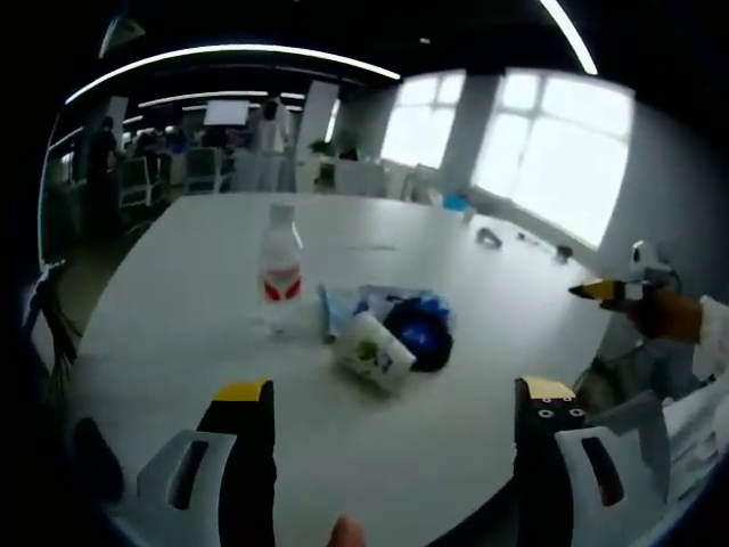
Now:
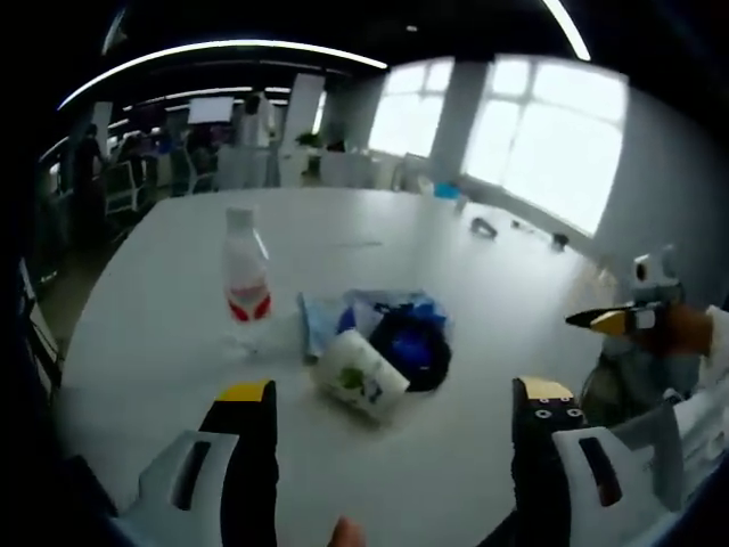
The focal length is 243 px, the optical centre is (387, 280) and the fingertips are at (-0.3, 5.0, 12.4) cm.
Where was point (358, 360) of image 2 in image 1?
[373, 336]
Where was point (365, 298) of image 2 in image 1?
[378, 291]
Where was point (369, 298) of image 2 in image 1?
[382, 291]
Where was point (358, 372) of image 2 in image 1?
[373, 345]
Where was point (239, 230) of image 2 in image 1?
[280, 224]
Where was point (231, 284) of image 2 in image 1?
[268, 267]
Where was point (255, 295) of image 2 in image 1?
[289, 277]
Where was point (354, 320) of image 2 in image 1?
[369, 308]
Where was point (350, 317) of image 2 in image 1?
[364, 305]
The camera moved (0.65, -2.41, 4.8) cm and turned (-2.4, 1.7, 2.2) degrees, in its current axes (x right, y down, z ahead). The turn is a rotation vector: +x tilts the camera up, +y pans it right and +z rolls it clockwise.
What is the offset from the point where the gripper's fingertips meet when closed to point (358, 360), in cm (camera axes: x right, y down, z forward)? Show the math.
Match in image 1: (373, 336)
Lens distortion: too large to triangulate
Depth by eye ≈ 21.8 cm
Right of the camera ≈ -2.7 cm
Down from the camera ≈ 7.5 cm
Offset = (right, down, depth) - fingertips = (-2.7, 7.5, 21.8) - (-0.3, 5.0, 12.4) = (-2.4, 2.5, 9.4) cm
Between the fingers? no
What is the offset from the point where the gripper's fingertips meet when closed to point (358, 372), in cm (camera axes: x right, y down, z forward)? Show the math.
Match in image 1: (373, 345)
Lens distortion: too large to triangulate
Depth by eye ≈ 21.1 cm
Right of the camera ≈ -2.7 cm
Down from the camera ≈ 8.4 cm
Offset = (right, down, depth) - fingertips = (-2.7, 8.4, 21.1) - (-0.3, 5.0, 12.4) = (-2.4, 3.4, 8.7) cm
Between the fingers? no
